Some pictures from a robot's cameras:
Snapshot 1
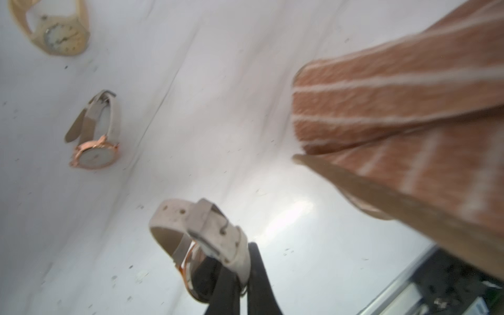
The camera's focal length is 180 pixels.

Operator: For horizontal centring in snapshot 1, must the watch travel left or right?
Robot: right
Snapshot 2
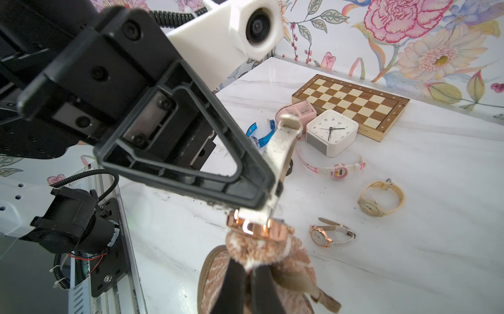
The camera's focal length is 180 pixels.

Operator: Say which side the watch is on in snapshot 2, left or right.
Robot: right
